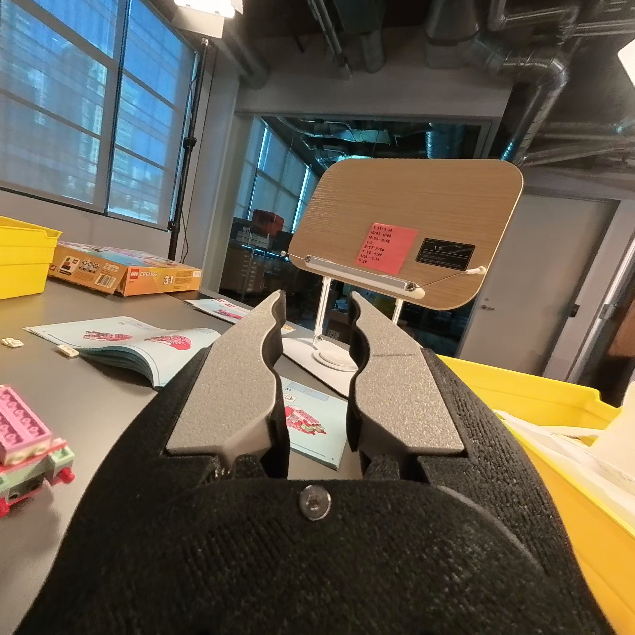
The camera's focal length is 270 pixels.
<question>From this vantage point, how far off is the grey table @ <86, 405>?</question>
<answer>22.0 centimetres</answer>
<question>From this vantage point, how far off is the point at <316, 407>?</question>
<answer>31.3 centimetres</answer>
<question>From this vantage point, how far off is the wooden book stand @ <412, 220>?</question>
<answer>41.8 centimetres</answer>
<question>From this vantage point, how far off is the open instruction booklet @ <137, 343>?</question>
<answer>28.4 centimetres</answer>
